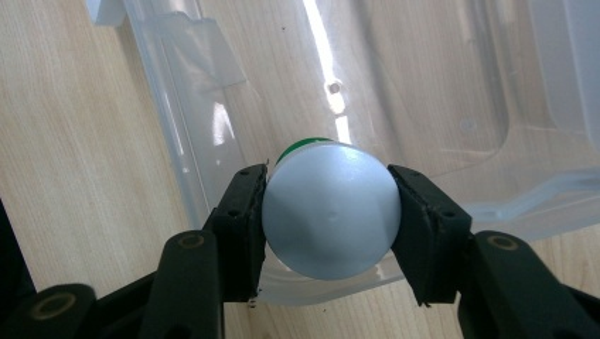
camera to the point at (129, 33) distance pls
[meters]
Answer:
0.186 meters
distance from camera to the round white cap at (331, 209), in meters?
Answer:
0.086 meters
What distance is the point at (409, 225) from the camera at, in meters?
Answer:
0.084 meters
